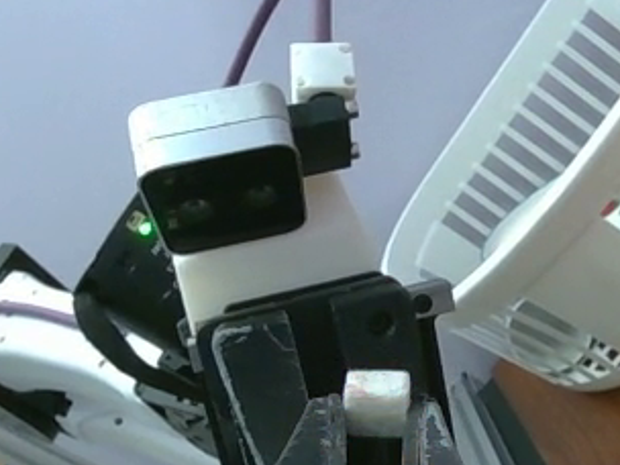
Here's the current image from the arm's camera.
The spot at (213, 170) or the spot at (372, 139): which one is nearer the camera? the spot at (213, 170)
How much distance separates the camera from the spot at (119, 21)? 747 mm
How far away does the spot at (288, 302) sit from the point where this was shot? 226 mm
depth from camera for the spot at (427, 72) 772 mm
